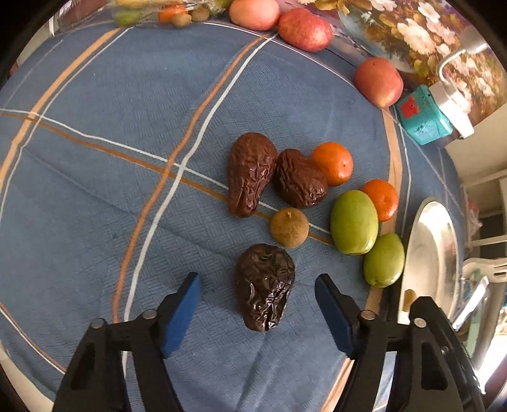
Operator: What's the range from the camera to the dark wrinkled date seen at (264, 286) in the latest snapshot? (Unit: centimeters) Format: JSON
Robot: {"result_cm": 10.2}
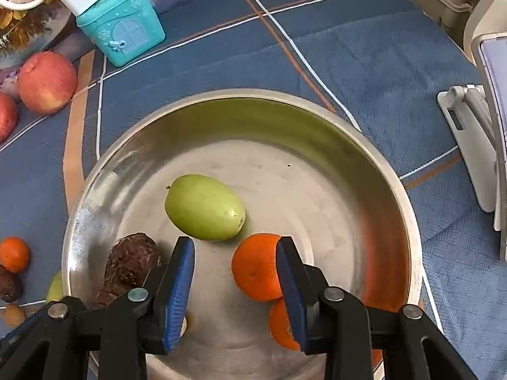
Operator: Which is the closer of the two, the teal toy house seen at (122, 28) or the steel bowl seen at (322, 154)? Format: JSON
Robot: {"result": "steel bowl"}
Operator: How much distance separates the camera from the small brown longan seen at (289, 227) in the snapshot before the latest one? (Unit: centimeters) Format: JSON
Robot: {"result_cm": 12.0}
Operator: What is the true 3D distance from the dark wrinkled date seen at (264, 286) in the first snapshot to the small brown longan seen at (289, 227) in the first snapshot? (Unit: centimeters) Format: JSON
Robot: {"result_cm": 4.0}
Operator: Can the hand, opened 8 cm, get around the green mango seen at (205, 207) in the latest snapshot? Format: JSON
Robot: {"result": true}
